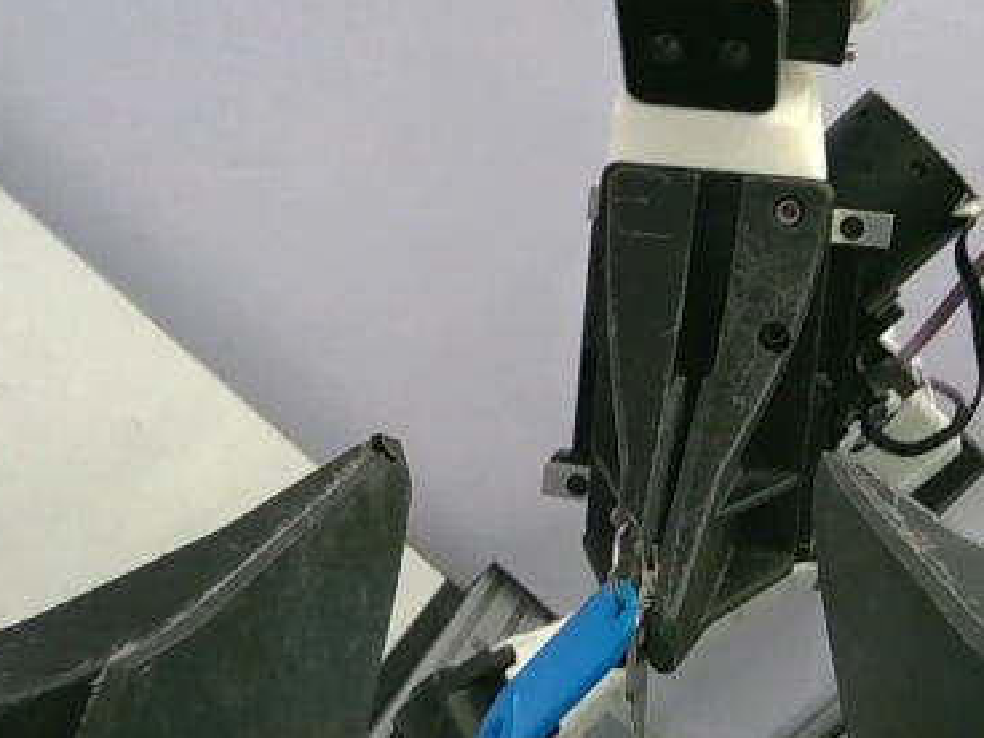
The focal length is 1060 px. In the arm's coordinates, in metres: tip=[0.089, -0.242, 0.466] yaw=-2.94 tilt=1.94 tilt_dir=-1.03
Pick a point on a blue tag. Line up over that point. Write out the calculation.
Blue tag: pixel (594, 637)
Going straight down, the gripper lands: below the image
Error right in the image ≈ 0.032 m
Error up in the image ≈ 0.032 m
Image right, in the arm's axes = (cos(yaw), sin(yaw)) = (cos(-2.94), sin(-2.94)) = (-0.980, -0.200)
Image up, in the arm's axes = (-sin(yaw), cos(yaw)) = (0.200, -0.980)
Move = error right * image right + error up * image up = 0.032 * (-0.980, -0.200) + 0.032 * (0.200, -0.980) = (-0.025, -0.038) m
New position = tip + move = (0.089, -0.242) + (-0.025, -0.038) = (0.064, -0.280) m
Length of the move = sqrt((-0.025)^2 + (-0.038)^2) = 0.045 m
Lined up before the move (within 0.02 m)? 0.045 >= 0.02, so no
